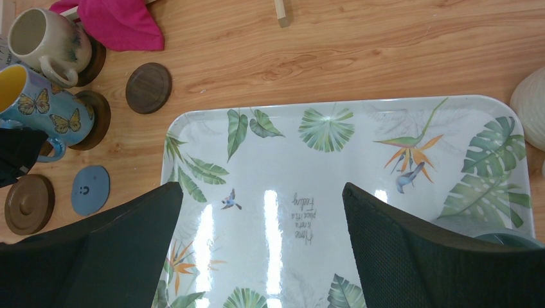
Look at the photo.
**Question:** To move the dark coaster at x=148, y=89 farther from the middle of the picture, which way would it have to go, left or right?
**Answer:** left

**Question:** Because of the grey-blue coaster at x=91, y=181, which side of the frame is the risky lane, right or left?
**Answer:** left

